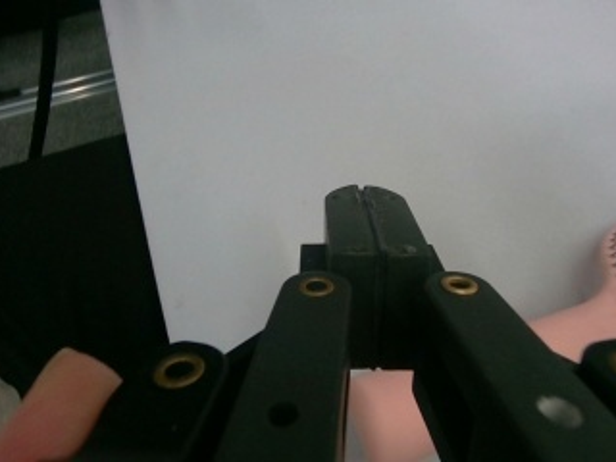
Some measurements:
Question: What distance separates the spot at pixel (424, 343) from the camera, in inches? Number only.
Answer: 3.1

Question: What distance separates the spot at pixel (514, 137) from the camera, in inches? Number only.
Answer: 7.9

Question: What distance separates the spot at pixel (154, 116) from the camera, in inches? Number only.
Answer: 8.6

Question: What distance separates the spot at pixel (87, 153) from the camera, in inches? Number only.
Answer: 12.8

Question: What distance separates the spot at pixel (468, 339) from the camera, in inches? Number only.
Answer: 2.4

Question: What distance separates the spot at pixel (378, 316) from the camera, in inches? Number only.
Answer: 3.3

